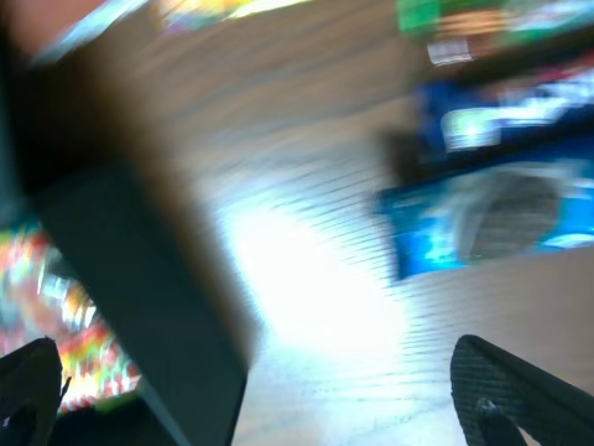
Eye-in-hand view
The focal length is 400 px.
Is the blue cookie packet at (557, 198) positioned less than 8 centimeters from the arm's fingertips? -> No.
